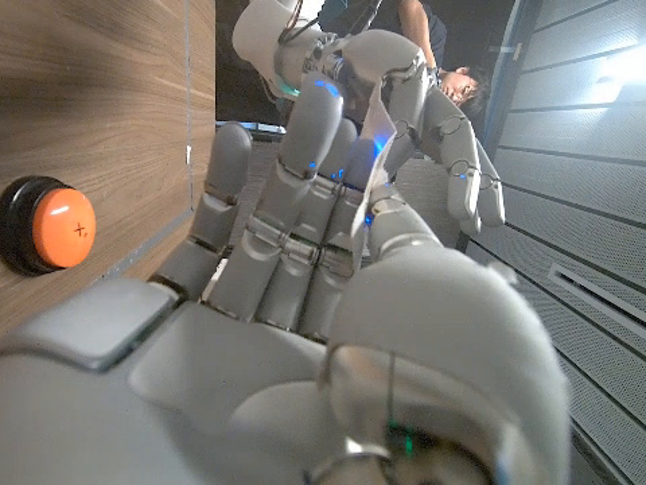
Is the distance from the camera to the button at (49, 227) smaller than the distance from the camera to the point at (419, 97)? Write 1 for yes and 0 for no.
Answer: 0
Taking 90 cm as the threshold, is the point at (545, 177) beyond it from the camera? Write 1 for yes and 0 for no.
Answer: 1
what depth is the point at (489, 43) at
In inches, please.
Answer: ~78.6 in
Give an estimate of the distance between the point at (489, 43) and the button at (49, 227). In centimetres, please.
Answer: ~242.9 cm
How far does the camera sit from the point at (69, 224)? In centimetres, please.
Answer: ~26.6 cm
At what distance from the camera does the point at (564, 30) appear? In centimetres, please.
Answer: ~198.4 cm
